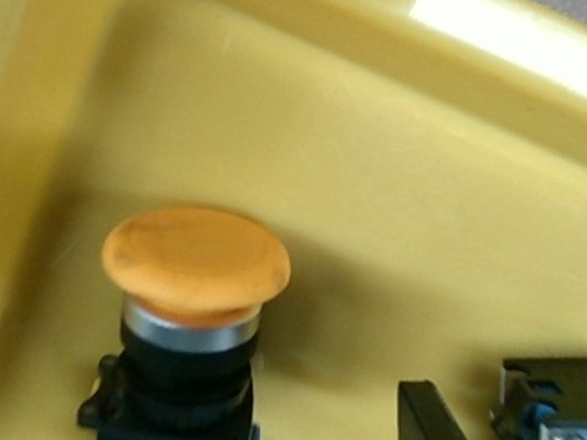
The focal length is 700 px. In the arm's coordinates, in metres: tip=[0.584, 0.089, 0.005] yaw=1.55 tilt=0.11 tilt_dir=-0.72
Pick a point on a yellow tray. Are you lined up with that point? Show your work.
Yellow tray: pixel (490, 184)
Spot straight below the gripper: (193, 397)
Offset right in the image ~ 0.069 m
Offset up in the image ~ 0.049 m
Image right, in the arm's axes = (cos(yaw), sin(yaw)) = (cos(1.55), sin(1.55)) = (0.021, 1.000)
Image up, in the arm's axes = (-sin(yaw), cos(yaw)) = (-1.000, 0.021)
Move = offset right * image right + offset up * image up = 0.069 * (0.021, 1.000) + 0.049 * (-1.000, 0.021) = (-0.048, 0.070) m
Goal = tip + move = (0.584, 0.089) + (-0.048, 0.070) = (0.536, 0.159) m
Length of the move = sqrt((-0.048)**2 + 0.070**2) = 0.085 m
Lined up (within 0.02 m)? 0.085 >= 0.02, so no
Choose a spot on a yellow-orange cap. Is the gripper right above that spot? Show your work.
Yellow-orange cap: pixel (195, 265)
Spot straight below the gripper: (193, 397)
Offset right in the image ~ 0.004 m
Offset up in the image ~ 0.039 m
Image right, in the arm's axes = (cos(yaw), sin(yaw)) = (cos(1.55), sin(1.55)) = (0.021, 1.000)
Image up, in the arm's axes = (-sin(yaw), cos(yaw)) = (-1.000, 0.021)
Move = offset right * image right + offset up * image up = 0.004 * (0.021, 1.000) + 0.039 * (-1.000, 0.021) = (-0.039, 0.005) m
Goal = tip + move = (0.584, 0.089) + (-0.039, 0.005) = (0.545, 0.094) m
Length of the move = sqrt((-0.039)**2 + 0.005**2) = 0.039 m
Lined up (within 0.02 m)? 0.039 >= 0.02, so no
